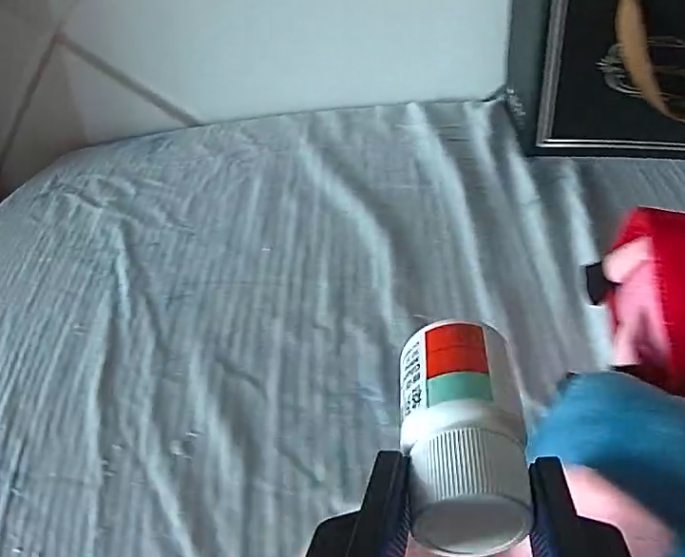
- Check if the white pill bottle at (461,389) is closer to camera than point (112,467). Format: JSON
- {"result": true}
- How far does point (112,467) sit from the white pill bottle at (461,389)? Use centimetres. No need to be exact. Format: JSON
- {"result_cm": 25}
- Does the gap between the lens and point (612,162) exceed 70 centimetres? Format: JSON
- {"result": false}
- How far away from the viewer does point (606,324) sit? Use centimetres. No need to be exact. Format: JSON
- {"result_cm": 32}
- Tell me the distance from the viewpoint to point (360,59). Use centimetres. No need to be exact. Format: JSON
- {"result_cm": 54}
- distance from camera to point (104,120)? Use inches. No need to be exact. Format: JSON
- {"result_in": 23}
